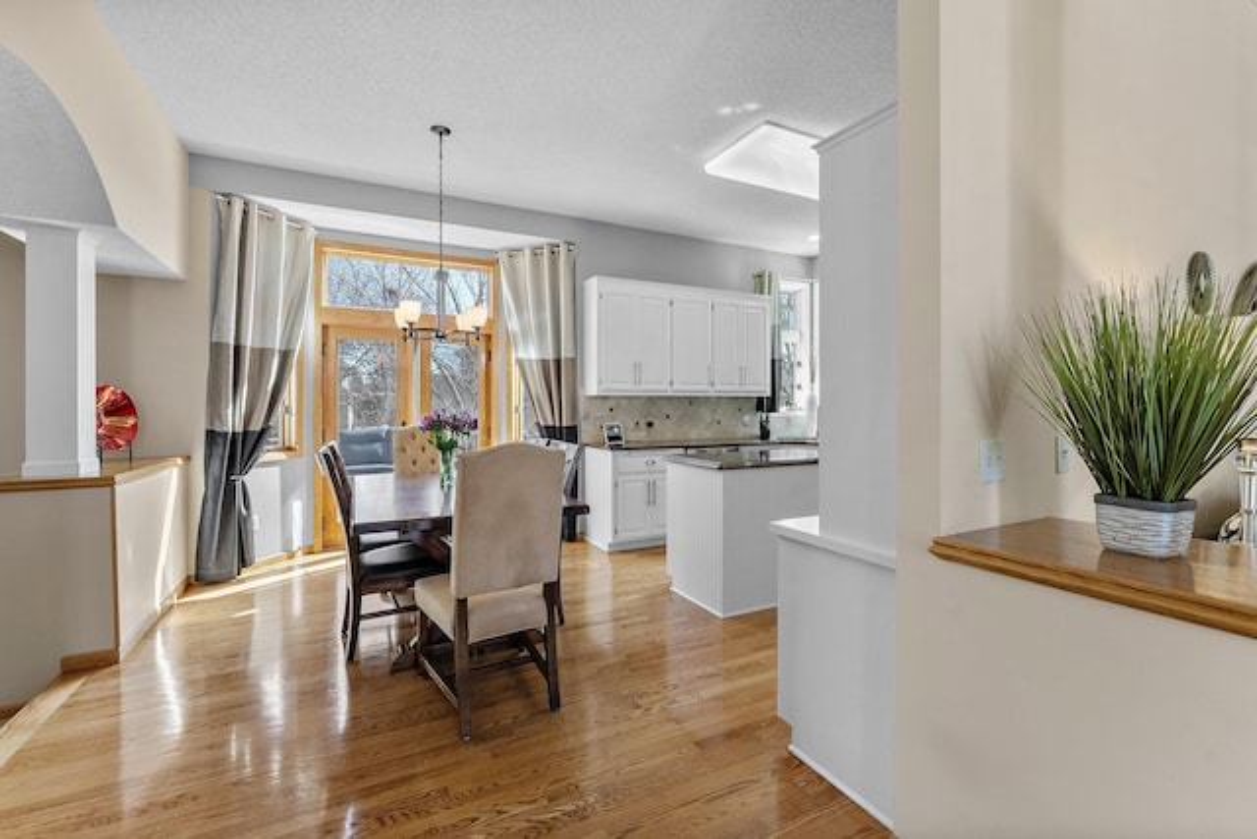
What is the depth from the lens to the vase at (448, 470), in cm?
328.2
